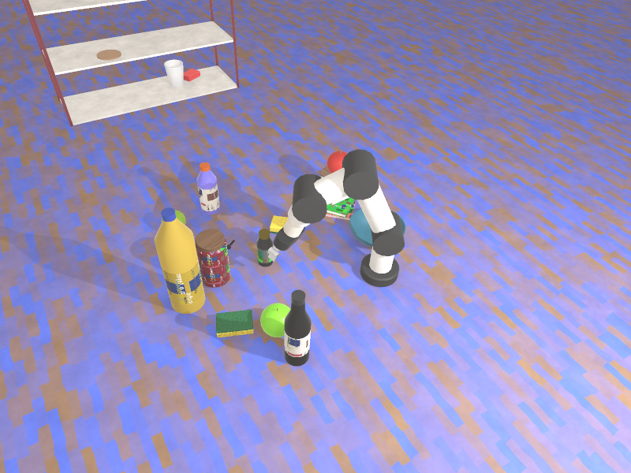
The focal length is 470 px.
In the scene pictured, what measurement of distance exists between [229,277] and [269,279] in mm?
111

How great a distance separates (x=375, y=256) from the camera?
1.271 metres

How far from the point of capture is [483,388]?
3.621 feet

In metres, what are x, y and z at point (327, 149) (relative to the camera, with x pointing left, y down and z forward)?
(-0.046, -0.331, 1.791)

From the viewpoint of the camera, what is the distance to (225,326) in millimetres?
1167

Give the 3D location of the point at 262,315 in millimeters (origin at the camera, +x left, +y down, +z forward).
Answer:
(130, 194, 1154)

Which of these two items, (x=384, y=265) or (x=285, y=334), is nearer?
(x=285, y=334)

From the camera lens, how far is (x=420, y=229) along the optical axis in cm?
148.9

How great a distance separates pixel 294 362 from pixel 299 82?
1.467 m

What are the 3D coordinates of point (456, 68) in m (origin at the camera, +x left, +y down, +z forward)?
(-0.705, -0.843, 2.359)

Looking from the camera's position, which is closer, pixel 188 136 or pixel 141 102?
pixel 188 136

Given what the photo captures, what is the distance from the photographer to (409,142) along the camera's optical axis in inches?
72.88

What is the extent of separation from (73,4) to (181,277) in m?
1.144

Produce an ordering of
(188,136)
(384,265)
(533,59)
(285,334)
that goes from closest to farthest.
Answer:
(285,334), (384,265), (188,136), (533,59)

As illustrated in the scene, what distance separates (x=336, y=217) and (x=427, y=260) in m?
0.319

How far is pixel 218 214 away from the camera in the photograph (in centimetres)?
149.9

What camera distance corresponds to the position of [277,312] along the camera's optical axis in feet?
3.739

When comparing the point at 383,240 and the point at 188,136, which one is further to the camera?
the point at 188,136

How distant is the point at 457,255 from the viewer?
141.3 centimetres

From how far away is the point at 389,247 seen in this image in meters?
1.212

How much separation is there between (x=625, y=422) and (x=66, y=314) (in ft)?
4.448

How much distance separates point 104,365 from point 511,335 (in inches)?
39.61

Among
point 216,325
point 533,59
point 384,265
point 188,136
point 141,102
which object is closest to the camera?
point 216,325
